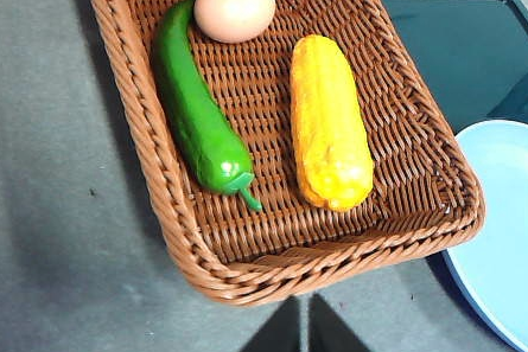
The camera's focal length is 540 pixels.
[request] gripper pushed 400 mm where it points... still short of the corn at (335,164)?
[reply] No
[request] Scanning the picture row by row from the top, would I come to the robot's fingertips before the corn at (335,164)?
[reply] No.
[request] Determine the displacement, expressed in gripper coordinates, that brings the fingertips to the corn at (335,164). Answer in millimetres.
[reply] Move the gripper 16 mm right, 28 mm down and 185 mm forward.
